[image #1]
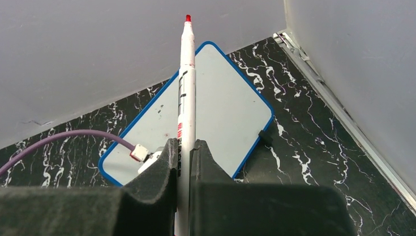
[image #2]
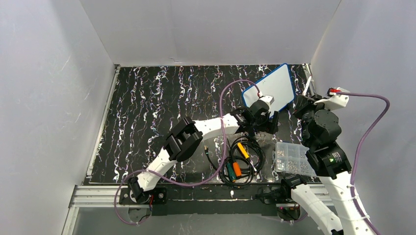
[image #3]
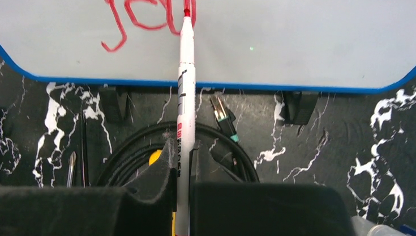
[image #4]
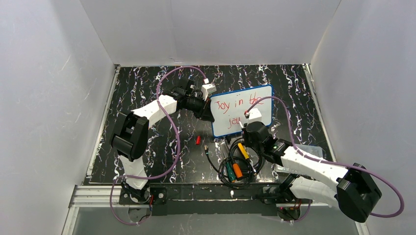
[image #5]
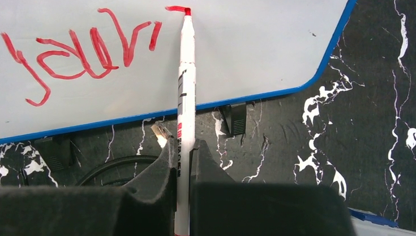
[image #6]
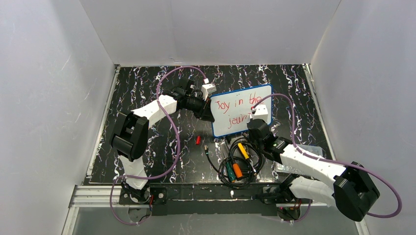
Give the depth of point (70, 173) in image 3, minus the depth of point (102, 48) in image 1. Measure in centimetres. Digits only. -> -42
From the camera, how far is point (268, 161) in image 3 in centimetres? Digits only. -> 21
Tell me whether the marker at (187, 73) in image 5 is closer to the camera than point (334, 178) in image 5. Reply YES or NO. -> YES
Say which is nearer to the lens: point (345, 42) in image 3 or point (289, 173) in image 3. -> point (345, 42) in image 3
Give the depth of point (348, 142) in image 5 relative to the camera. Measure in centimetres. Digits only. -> 24
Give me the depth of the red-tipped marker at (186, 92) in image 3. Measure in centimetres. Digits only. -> 14
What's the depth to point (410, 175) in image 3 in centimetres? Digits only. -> 22
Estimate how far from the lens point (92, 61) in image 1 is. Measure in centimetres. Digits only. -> 65
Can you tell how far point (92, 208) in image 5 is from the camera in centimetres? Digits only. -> 3
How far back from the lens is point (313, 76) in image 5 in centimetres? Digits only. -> 20
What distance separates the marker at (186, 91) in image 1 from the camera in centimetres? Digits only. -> 14
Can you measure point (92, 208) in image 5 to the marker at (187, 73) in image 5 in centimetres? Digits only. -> 11
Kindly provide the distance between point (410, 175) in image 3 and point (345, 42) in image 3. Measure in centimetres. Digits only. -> 15
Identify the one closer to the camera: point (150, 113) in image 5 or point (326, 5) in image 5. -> point (326, 5) in image 5
